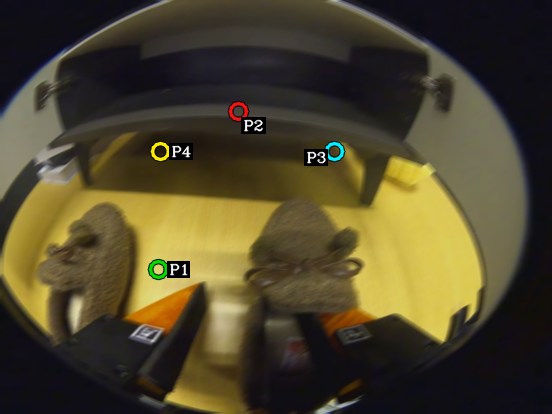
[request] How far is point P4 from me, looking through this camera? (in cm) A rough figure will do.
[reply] Around 27cm.
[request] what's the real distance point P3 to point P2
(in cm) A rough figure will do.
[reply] Estimated: 29cm.
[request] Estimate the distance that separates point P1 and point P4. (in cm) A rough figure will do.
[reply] Straight line: 25cm.
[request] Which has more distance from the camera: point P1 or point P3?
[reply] Point P3 lies farther out.
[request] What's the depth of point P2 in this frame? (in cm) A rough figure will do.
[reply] Close to 14cm.
